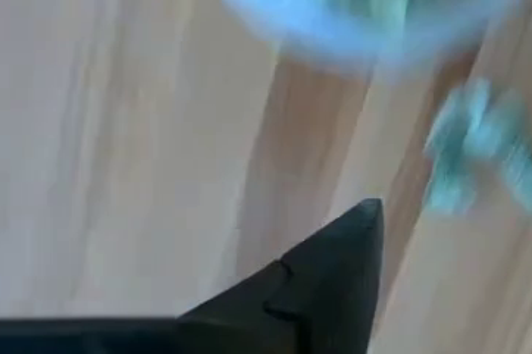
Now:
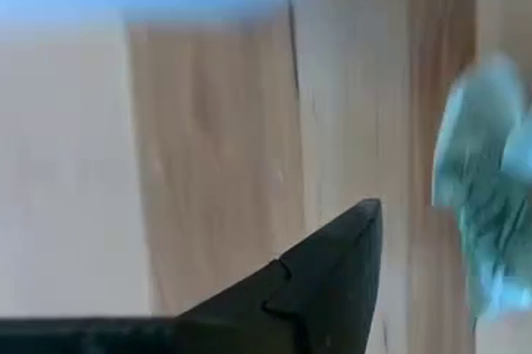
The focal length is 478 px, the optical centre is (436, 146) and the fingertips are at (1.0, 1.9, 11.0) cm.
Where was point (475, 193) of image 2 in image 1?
[445, 153]
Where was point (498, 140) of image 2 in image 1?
[464, 130]
